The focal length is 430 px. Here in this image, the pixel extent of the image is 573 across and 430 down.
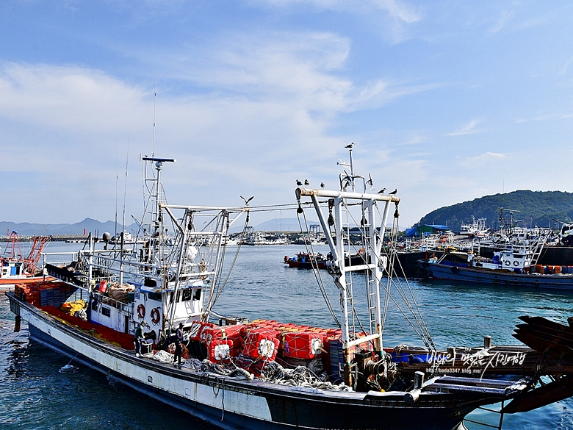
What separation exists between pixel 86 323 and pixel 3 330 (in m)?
10.6

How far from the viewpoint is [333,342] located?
11573 mm

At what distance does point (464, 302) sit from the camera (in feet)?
117

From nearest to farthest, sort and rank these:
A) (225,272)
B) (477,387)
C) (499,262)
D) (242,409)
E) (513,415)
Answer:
(477,387)
(242,409)
(513,415)
(499,262)
(225,272)

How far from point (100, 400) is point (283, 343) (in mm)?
7306

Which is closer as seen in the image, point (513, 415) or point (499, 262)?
point (513, 415)

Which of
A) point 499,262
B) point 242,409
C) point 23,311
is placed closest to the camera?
point 242,409

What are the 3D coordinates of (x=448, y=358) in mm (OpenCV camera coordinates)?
(4221, 3742, 11368)

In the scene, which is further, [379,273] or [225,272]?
[225,272]

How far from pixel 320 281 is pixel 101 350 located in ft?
31.5

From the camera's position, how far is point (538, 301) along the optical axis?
117 feet

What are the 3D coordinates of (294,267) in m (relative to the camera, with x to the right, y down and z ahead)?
(1.42, 8.96, 74.08)

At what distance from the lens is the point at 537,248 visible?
47.8 metres

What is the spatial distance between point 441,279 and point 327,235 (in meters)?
44.6

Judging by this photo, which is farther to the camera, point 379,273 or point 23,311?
point 23,311

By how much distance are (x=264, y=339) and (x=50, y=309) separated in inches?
605

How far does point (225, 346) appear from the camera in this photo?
13.0 metres

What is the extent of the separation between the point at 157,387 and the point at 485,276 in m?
41.0

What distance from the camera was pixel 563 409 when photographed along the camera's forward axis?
1418 cm

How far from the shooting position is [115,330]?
60.2ft

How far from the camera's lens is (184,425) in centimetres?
1270

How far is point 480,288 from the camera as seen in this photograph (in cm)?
4380

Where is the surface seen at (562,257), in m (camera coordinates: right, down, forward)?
(32.46, 5.04, 51.64)
